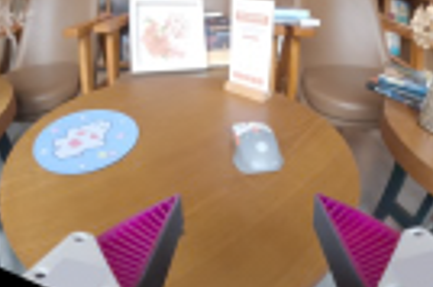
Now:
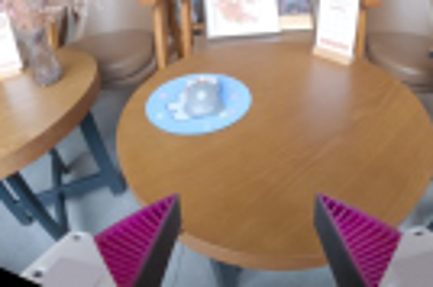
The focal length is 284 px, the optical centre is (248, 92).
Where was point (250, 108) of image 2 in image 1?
[132, 148]
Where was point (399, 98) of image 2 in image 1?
[318, 138]
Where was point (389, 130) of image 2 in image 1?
[295, 178]
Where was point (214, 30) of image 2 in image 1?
[138, 65]
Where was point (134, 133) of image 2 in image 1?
[17, 168]
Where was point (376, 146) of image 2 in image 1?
[272, 199]
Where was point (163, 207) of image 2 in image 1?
on the gripper
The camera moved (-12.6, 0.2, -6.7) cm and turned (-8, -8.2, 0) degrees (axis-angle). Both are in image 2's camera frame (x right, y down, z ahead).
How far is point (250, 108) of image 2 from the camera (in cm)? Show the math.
In image 1: (132, 148)
Lens distortion: too large to triangulate
Depth by eye ≈ 51.9 cm
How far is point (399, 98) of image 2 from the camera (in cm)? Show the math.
In image 1: (318, 138)
Lens distortion: too large to triangulate
Depth by eye ≈ 54.1 cm
